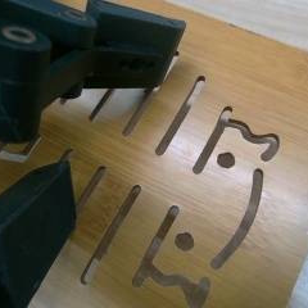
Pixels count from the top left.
1. What depth would a depth sensor at the camera report for the point at (257, 115)? Use mm.
89 mm
2. distance camera the slotted board at (265, 109)
Use mm.
89 mm
3. what is distance of the point at (144, 259) to the camera
Use mm.
84 mm
4. The point at (144, 259) from the slotted board at (265, 109), distance? Use mm.
61 mm
5. Depth reading at the point at (103, 108)? Use mm.
101 mm
6. Give me the direct distance from the point at (162, 39) to the point at (251, 90). Use mm.
34 mm
7. Please tell me the depth of the point at (162, 39) as seen from the camera. Use mm.
91 mm
8. Depth estimate for the point at (251, 90), please. Use mm.
91 mm
